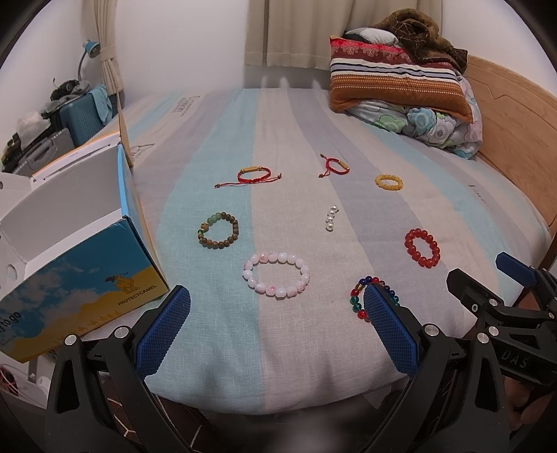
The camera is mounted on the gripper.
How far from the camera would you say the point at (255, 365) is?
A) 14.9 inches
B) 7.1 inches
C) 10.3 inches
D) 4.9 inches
B
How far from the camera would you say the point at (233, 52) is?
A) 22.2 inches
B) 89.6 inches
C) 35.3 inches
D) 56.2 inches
C
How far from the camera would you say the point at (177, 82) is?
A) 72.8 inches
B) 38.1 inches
B
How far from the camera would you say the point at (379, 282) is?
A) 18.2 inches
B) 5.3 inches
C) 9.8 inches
C
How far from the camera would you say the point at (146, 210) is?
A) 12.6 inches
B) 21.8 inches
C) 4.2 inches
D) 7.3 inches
A
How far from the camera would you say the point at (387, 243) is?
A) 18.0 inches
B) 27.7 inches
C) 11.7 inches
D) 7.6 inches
C
